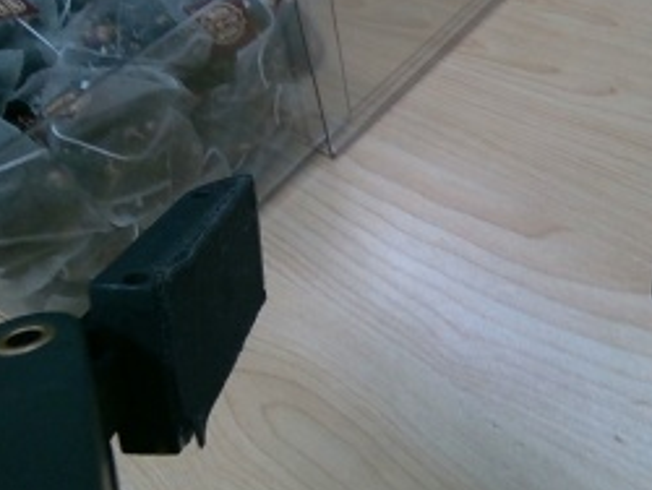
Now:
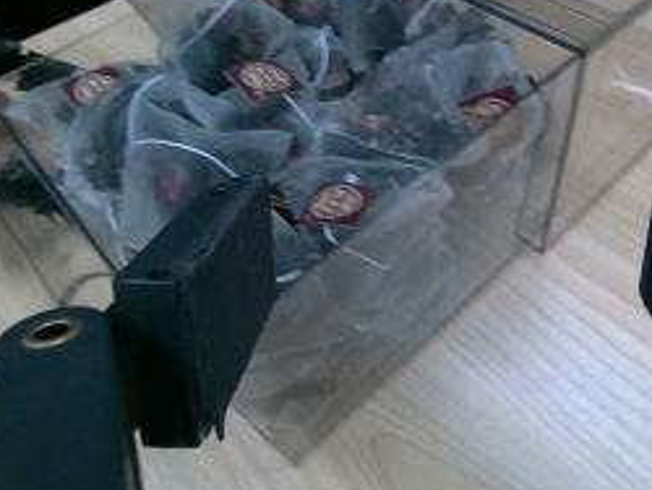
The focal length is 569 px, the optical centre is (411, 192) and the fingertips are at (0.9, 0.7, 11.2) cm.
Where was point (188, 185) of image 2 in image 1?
out of view
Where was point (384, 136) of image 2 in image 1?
[112, 43]
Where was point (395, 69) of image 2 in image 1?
out of view
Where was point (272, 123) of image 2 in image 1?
[7, 46]
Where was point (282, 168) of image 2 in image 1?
[21, 84]
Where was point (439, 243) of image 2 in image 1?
[194, 141]
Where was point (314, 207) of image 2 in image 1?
[46, 112]
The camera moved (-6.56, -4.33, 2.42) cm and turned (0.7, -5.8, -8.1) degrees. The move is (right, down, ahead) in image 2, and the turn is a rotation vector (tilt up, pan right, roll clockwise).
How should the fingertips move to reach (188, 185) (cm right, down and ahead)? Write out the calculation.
Match in image 1: out of view, so can't triangulate
Depth ≈ 17.2 cm
Right of the camera = (x − centre x) × depth / focal length = (188 − 411) × 17.2 / 569 = -6.7 cm
Down from the camera = (y − centre y) × depth / focal length = (185 − 192) × 17.2 / 569 = -0.2 cm
Offset = (right, down, depth) − fingertips = (-6.7, -0.2, 17.2) − (0.9, 0.7, 11.2) = (-7.6, -0.9, 6.0) cm
If I closed now, would that point be between the fingertips? no
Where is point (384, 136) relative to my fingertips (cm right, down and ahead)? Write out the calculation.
Match in image 1: (112, 43)
Lens distortion: small
Without the rotation = (112, 43) rotated by (-0.7, 5.8, 8.1) degrees = (205, 22)
Disparity in x = 205 − 384 = -179 px
Pixels from centre = 205 − 411 = -206 px
Depth = (focal length × move right − pixels from centre × move ahead) / disparity = (569 × (-6.56) − (-206) × 2.42) / (-179) = (-3732.64 − (-498.52)) / (-179) = -3234.12 / (-179) = 18.1 cm
Right of the camera = (x − centre x) × depth / focal length = (384 − 411) × 18.1 / 569 = -0.9 cm
Down from the camera = (y − centre y) × depth / focal length = (136 − 192) × 18.1 / 569 = -1.8 cm
Offset = (right, down, depth) − fingertips = (-0.9, -1.8, 18.1) − (0.9, 0.7, 11.2) = (-1.8, -2.5, 6.9) cm
If I closed now, would that point be between the fingertips? no
